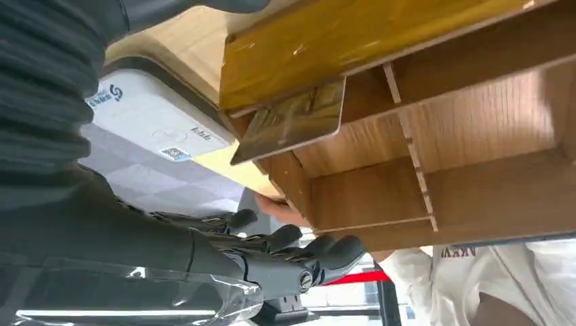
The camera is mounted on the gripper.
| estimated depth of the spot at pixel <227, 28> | 8.0 in. |
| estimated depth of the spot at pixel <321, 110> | 5.3 in. |
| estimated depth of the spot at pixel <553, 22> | 5.3 in. |
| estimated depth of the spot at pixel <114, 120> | 9.8 in. |
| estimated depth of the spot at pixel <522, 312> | 22.3 in. |
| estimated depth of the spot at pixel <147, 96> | 8.8 in. |
